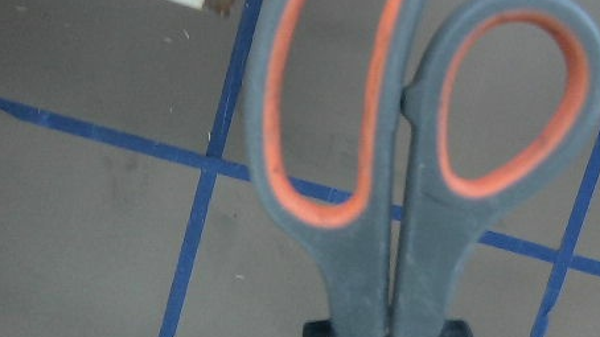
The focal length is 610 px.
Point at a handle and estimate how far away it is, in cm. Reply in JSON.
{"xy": [344, 234], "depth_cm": 13.8}
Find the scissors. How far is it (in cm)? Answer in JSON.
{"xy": [385, 336], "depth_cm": 14.3}
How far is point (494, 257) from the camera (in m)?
0.406
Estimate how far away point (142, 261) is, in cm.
39.2
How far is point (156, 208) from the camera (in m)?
0.387
